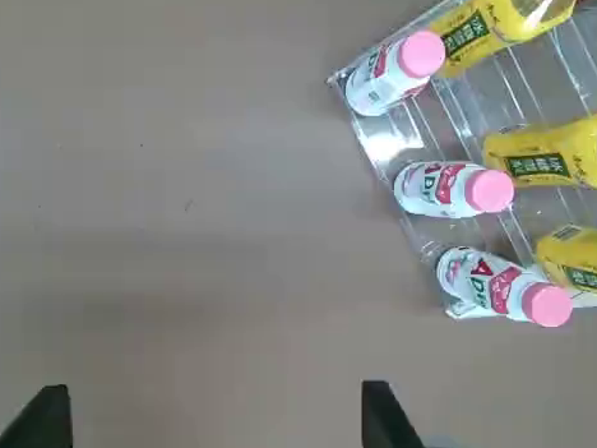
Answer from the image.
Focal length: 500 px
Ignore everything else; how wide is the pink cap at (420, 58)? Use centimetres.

4 cm

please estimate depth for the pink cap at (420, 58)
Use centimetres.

44 cm

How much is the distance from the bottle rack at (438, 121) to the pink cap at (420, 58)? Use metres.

0.22 m

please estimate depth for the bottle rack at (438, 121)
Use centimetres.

63 cm

